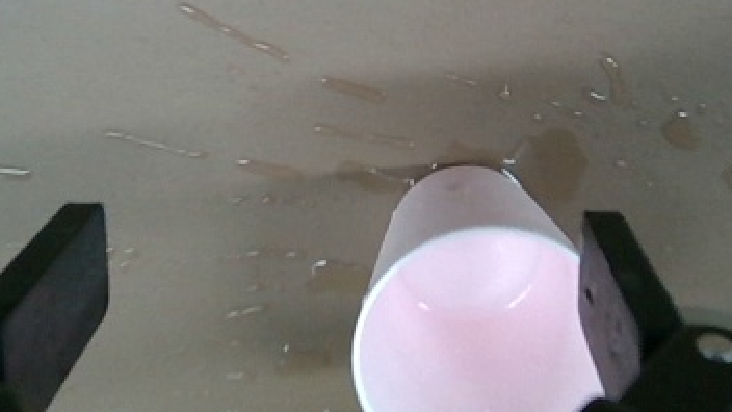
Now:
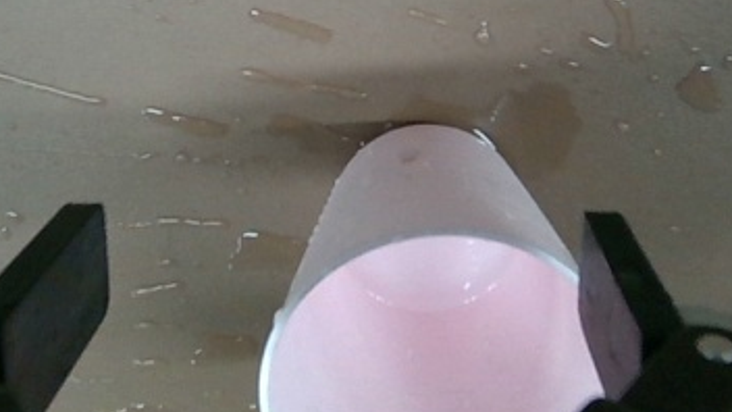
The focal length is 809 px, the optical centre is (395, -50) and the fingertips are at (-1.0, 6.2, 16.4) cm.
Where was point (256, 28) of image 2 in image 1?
[326, 92]
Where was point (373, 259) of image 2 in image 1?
[423, 271]
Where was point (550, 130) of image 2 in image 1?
[561, 168]
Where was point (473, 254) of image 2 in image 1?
[506, 266]
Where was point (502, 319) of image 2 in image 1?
[530, 322]
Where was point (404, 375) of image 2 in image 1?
[455, 365]
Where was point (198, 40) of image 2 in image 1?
[280, 103]
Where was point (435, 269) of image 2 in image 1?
[475, 281]
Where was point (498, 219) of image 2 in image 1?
[525, 231]
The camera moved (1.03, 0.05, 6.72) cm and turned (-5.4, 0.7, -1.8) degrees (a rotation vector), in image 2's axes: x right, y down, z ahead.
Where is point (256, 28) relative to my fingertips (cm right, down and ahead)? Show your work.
In image 1: (326, 92)
Lens distortion: small
With the camera's turn undone = (326, 92) rotated by (5.4, -0.7, 1.8) degrees = (314, 12)
Disparity in x = 314 - 256 = 58 px
Pixels from centre = 314 - 395 = -81 px
Depth = (focal length × move right - pixels from centre × move ahead) / disparity = (809 × 1.03 - (-81) × 6.72) / 58 = (833.27 - (-544.32)) / 58 = 1377.59 / 58 = 23.8 cm
Right of the camera = (x - centre x) × depth / focal length = (256 - 395) × 23.8 / 809 = -4.1 cm
Down from the camera = (y - centre y) × depth / focal length = (28 - (-50)) × 23.8 / 809 = 2.3 cm
Offset = (right, down, depth) - fingertips = (-4.1, 2.3, 23.8) - (-1.0, 6.2, 16.4) = (-3.1, -3.9, 7.4) cm
Between the fingers? no
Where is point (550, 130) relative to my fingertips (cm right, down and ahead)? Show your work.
In image 1: (561, 168)
Lens distortion: small
With the camera's turn undone = (561, 168) rotated by (5.4, -0.7, 1.8) degrees = (542, 92)
Disparity in y = 92 - 130 = -38 px
Pixels from centre = 92 - (-50) = 142 px
Depth = (focal length × move down - pixels from centre × move ahead) / disparity = (809 × 0.05 - 142 × 6.72) / (-38) = (40.45 - 954.24) / (-38) = -913.79 / (-38) = 24.0 cm
Right of the camera = (x - centre x) × depth / focal length = (550 - 395) × 24.0 / 809 = 4.6 cm
Down from the camera = (y - centre y) × depth / focal length = (130 - (-50)) × 24.0 / 809 = 5.3 cm
Offset = (right, down, depth) - fingertips = (4.6, 5.3, 24.0) - (-1.0, 6.2, 16.4) = (5.6, -0.9, 7.6) cm
Between the fingers? no
